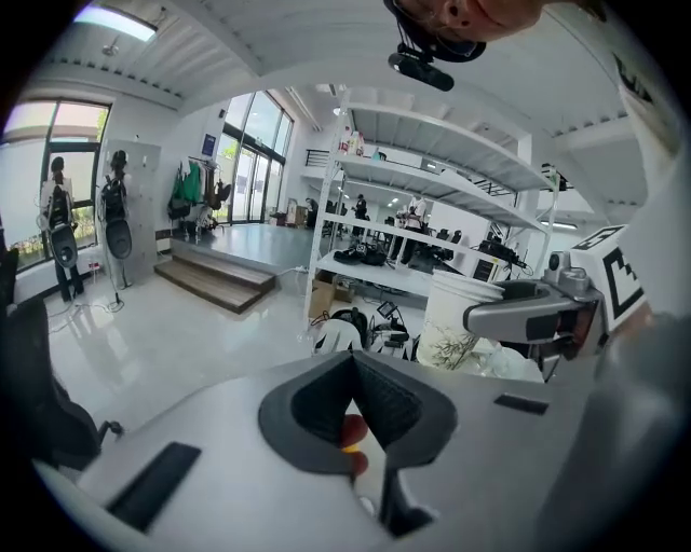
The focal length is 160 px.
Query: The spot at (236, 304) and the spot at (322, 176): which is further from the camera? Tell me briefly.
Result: Farther: the spot at (322, 176)
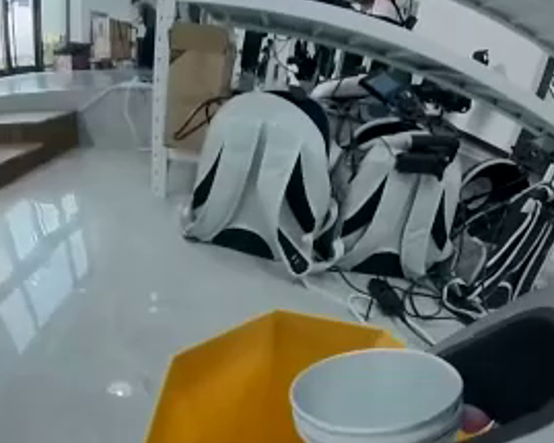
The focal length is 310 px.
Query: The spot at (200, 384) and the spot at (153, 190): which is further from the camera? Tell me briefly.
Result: Farther: the spot at (153, 190)
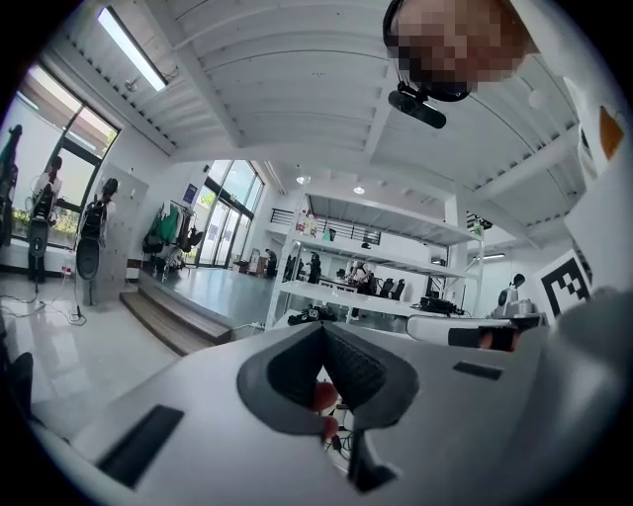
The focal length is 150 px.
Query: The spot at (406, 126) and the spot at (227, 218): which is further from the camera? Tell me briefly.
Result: Farther: the spot at (227, 218)
